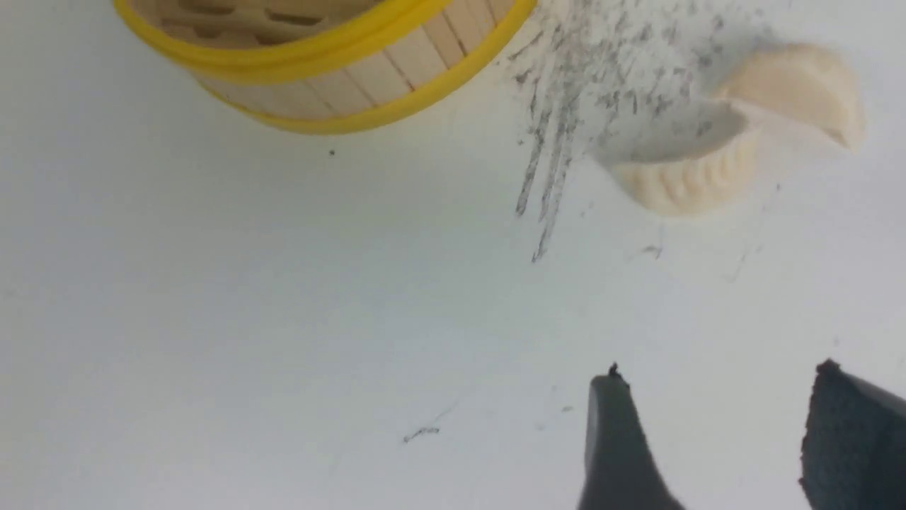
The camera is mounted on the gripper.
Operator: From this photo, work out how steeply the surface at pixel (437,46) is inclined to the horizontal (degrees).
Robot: ~87°
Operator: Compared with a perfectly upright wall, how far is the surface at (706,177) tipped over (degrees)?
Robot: ~32°
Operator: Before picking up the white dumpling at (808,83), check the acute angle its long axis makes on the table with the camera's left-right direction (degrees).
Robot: ~30°
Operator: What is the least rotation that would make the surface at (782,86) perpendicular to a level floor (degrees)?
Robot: ~17°
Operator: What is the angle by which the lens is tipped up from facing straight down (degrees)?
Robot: ~23°
